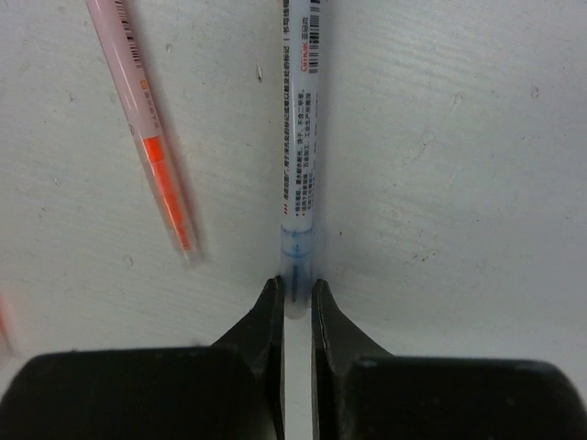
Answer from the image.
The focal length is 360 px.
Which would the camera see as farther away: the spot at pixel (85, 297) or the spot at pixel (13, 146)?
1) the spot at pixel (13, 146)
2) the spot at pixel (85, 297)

2

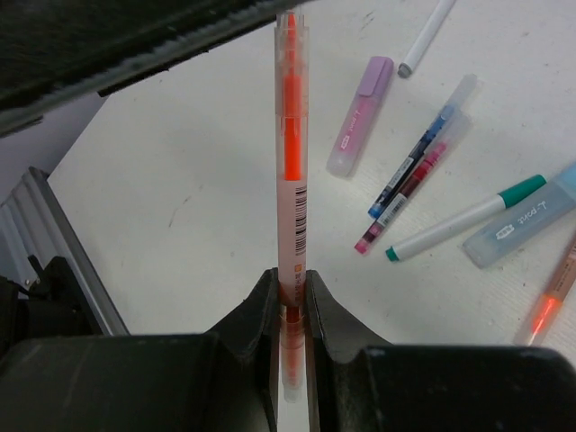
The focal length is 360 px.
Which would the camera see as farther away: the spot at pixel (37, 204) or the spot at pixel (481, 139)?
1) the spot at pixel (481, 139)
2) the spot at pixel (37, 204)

2

